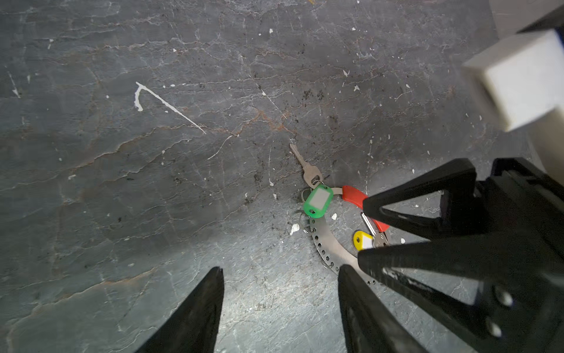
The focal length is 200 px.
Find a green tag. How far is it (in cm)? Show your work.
Pixel: (318, 201)
Opposite edges: (310, 216), (326, 185)
Apparent span = sqrt((326 - 310)^2 + (216 - 185)^2) = 35 px
Real span ≈ 3.8 cm
Depth = focal length * real span / apparent span = 200 * 3.8 / 35 = 21.7 cm
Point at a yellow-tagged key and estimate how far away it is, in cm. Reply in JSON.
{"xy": [363, 239], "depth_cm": 23.7}
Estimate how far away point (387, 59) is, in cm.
31.2
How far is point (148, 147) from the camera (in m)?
0.17
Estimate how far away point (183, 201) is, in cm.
17.4
